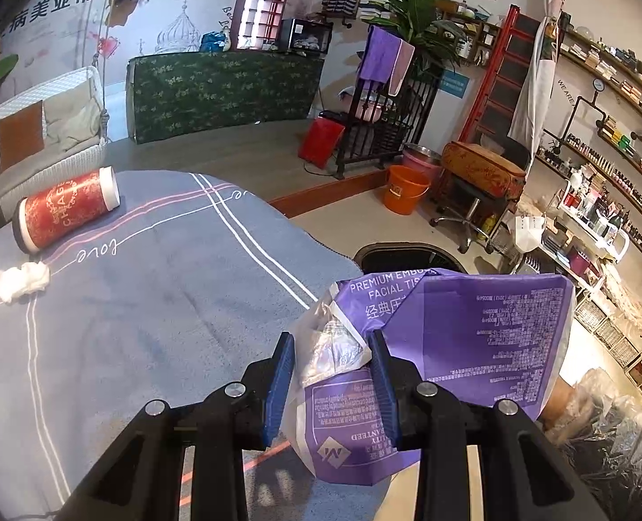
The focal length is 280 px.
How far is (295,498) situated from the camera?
132 mm

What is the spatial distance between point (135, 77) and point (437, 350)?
2.386 m

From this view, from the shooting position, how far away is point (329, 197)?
168.5 centimetres

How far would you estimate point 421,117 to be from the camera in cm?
203.7

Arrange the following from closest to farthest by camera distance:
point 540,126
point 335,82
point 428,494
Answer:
point 428,494 → point 540,126 → point 335,82

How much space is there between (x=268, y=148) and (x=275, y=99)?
89.3 centimetres

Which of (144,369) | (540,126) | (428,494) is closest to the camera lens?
(428,494)

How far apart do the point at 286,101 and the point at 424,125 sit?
139.0cm

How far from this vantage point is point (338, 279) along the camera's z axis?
0.300 m

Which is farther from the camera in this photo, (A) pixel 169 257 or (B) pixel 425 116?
(B) pixel 425 116

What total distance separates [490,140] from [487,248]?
772 millimetres

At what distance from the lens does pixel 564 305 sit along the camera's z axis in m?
0.097

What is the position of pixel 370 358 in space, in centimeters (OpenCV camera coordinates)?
(2.1, 4.2, 11.2)

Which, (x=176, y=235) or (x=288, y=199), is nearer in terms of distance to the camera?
(x=176, y=235)

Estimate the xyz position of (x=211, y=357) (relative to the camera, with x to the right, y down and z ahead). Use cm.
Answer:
(-9.2, 8.0, 20.6)

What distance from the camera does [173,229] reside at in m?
0.322

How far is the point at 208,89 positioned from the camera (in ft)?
6.056

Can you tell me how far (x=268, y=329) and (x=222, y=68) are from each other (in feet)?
8.017

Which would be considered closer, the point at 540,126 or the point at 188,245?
the point at 188,245

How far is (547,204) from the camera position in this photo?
1517mm

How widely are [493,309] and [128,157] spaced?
225.2 cm

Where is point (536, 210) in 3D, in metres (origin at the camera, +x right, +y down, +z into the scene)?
(1.541, -0.384, 1.505)

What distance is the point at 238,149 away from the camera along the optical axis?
1821mm
